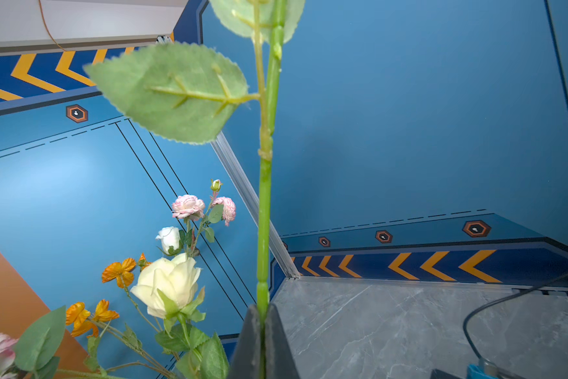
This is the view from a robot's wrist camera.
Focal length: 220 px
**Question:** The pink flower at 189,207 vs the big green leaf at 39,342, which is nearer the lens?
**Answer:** The big green leaf

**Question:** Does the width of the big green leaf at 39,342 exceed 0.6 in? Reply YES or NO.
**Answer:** YES

